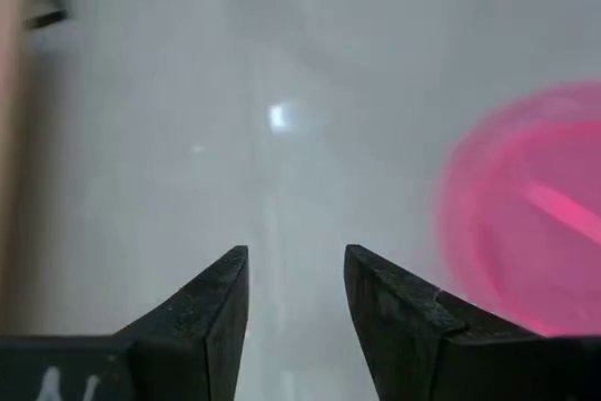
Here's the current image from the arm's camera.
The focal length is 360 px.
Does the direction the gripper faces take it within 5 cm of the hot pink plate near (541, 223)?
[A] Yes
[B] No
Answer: B
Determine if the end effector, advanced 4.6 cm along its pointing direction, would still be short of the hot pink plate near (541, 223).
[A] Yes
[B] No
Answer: A
